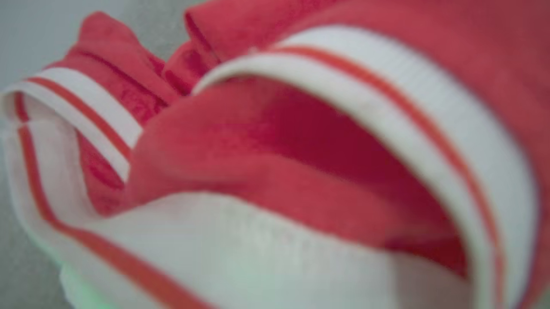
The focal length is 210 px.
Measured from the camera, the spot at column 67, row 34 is 22.8 cm away.
